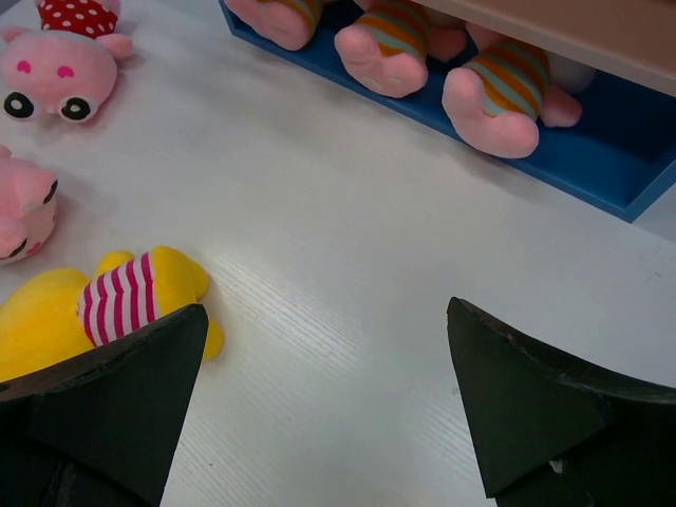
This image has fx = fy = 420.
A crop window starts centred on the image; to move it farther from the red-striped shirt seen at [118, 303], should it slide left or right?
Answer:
Right
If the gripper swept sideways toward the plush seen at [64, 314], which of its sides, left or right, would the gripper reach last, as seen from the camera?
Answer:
Left
